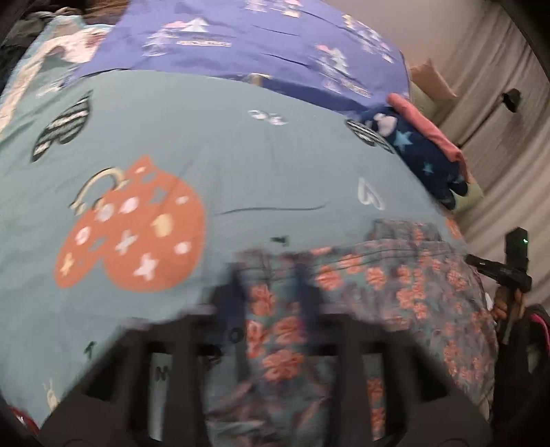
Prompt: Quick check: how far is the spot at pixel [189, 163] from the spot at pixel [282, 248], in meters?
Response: 0.110 meters

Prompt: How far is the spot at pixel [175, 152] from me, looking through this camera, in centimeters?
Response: 18.5 centimeters

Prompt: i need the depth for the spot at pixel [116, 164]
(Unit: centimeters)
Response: 17.9 centimeters

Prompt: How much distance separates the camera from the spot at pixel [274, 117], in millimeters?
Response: 255 millimeters

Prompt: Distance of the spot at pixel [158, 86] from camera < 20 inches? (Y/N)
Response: Y

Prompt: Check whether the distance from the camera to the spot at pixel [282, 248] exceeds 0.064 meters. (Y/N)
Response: Y

